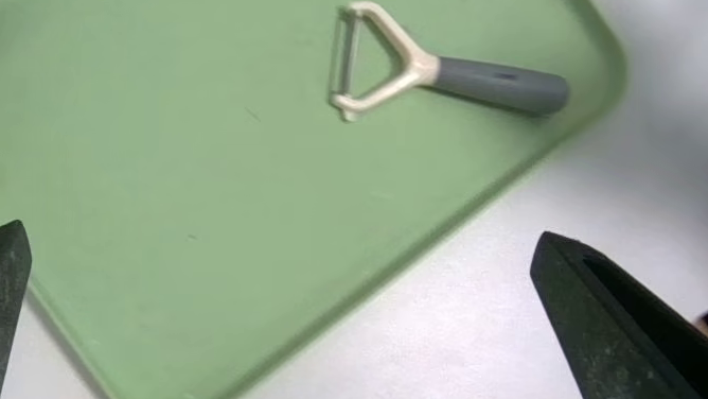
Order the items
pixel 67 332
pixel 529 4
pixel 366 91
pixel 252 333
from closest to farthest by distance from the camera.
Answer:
pixel 67 332, pixel 252 333, pixel 366 91, pixel 529 4

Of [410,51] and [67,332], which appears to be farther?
[410,51]

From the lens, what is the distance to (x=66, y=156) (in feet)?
1.176

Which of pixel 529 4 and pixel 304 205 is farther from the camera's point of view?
pixel 529 4

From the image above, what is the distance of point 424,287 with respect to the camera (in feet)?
1.370

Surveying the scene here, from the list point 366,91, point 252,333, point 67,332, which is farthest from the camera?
point 366,91

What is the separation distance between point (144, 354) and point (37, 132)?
136 millimetres

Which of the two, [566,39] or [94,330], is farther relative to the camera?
[566,39]

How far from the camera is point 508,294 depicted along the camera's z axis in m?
0.435

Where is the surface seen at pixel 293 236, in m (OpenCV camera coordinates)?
(-0.036, 0.021, 0.394)

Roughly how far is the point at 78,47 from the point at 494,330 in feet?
0.964

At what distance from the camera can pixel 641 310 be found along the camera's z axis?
10.6 cm

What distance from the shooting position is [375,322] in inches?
15.90

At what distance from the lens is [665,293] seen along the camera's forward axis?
1.549ft

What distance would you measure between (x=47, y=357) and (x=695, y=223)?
41.3cm

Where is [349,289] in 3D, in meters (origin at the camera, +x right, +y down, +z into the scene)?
(-0.004, 0.052, 0.400)

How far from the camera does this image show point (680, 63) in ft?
1.652

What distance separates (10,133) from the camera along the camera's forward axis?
35.1 cm

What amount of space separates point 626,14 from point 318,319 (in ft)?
0.949

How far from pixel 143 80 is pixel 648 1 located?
0.336 m

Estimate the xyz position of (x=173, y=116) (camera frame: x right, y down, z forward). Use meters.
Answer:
(-0.103, -0.047, 0.383)

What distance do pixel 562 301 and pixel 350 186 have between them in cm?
29.3

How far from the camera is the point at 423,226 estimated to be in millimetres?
422
